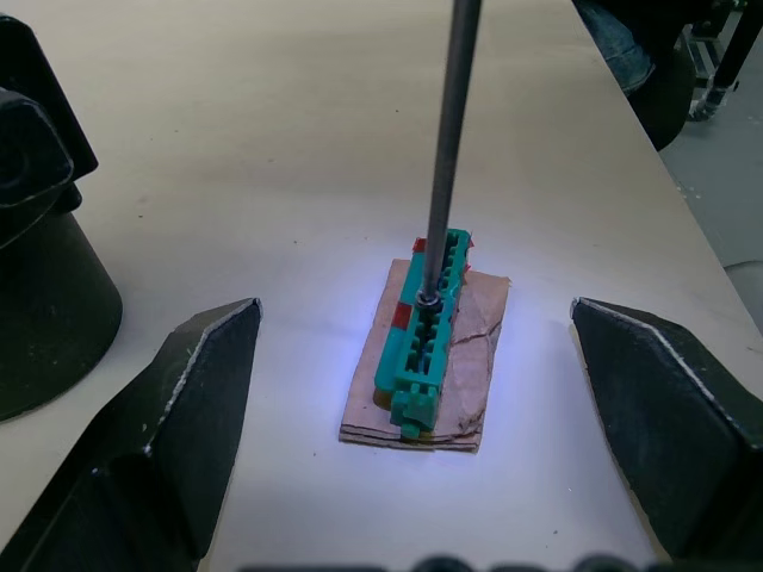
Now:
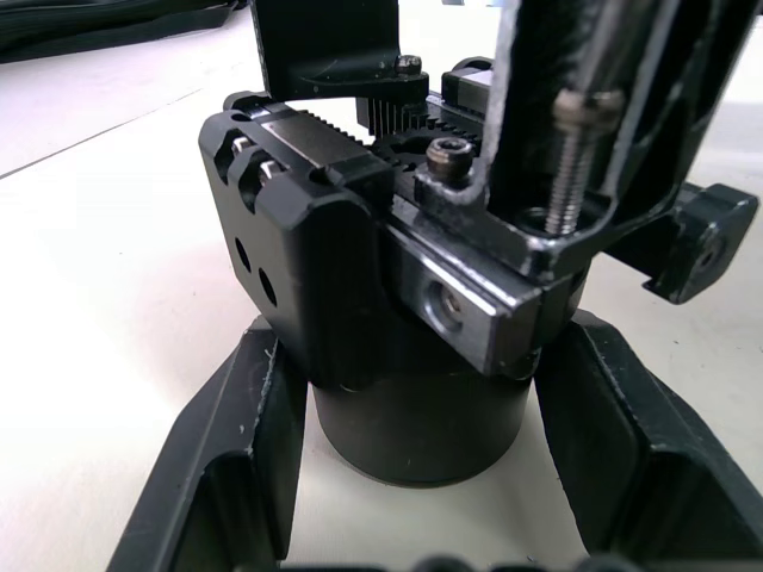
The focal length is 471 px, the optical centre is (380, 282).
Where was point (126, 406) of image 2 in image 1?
out of view
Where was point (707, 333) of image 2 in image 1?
[321, 238]
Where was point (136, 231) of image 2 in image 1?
out of view
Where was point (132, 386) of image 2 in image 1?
out of view
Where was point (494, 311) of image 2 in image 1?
out of view
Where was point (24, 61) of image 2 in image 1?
out of view
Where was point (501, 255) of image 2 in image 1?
out of view
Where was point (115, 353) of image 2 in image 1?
out of view
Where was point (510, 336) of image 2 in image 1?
on the gripper
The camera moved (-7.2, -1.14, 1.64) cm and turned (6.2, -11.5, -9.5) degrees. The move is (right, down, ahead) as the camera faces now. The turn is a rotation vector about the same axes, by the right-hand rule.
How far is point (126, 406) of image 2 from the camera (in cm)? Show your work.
Same point in image 1: out of view, so can't triangulate
Depth ≈ 10.7 cm
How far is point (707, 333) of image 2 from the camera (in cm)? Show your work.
Same point in image 1: (321, 238)
Lens distortion: small
Without the rotation = (321, 238) rotated by (-6.2, 11.5, 9.5) degrees = (419, 288)
Shift in x = 419 − 707 = -288 px
Pixels from centre = 419 − 380 = 39 px
Depth = (focal length × move right − pixels from centre × move ahead) ÷ shift = (471 × (-7.2) − 39 × 1.64) ÷ (-288) = (-3391.2 − 63.96) ÷ (-288) = -3455.16 ÷ (-288) = 12.0 cm
